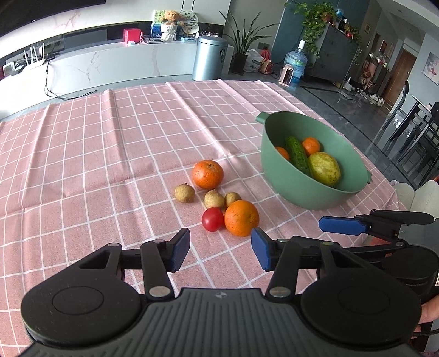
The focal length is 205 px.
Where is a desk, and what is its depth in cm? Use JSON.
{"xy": [82, 153], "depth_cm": 29.1}
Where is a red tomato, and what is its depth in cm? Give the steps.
Location: (213, 219)
Opposite edges: (209, 208), (216, 230)
Size in the image = √((216 − 209)² + (230 − 208)²) = 23 px
True size ≈ 2.8 cm
Distance from the camera = focal length × true size / size in the image = 205 × 2.8 / 23 = 25.0 cm
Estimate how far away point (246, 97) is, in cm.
55.3
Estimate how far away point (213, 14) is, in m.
1.50
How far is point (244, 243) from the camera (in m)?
0.25
